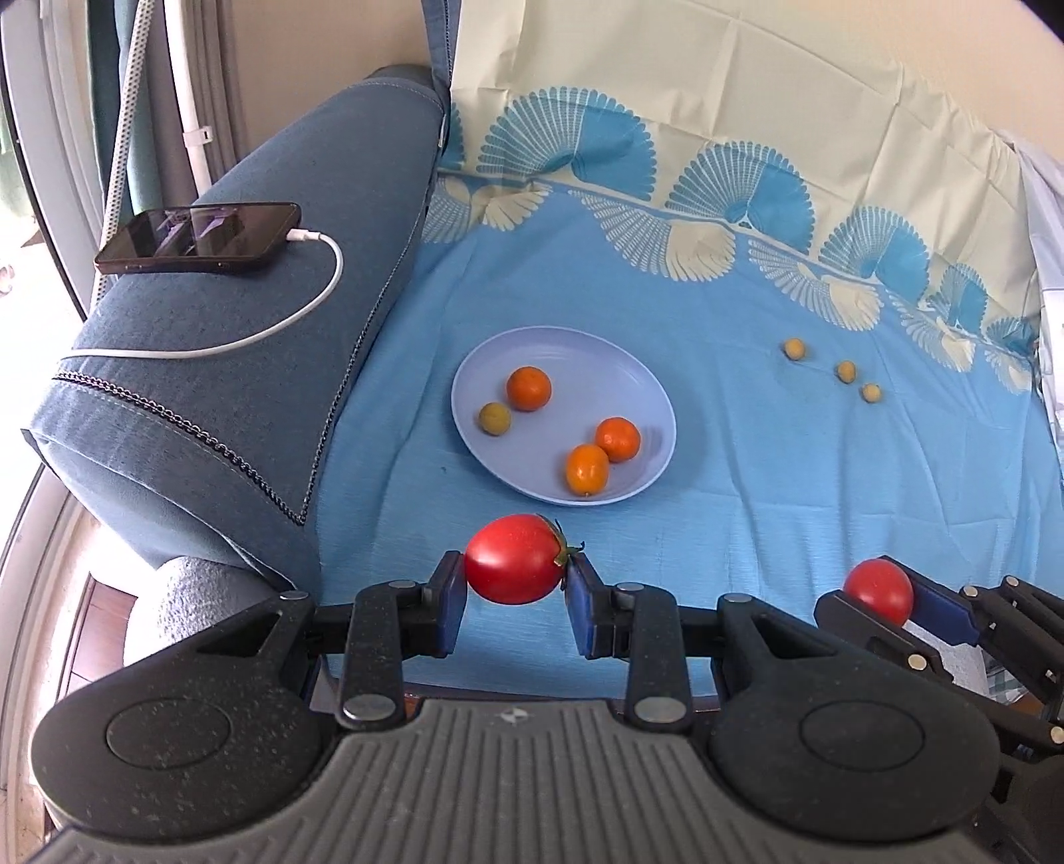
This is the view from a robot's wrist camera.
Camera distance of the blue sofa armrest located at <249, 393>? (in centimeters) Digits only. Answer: 25.1
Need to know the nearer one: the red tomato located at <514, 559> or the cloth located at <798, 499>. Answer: red tomato
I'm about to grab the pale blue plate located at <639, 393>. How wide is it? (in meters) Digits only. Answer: 0.197
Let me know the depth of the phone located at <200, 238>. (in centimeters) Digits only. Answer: 26.7
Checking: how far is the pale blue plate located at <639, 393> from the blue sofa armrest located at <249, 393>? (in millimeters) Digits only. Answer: 333
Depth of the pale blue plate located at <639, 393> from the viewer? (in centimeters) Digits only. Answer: 45.1
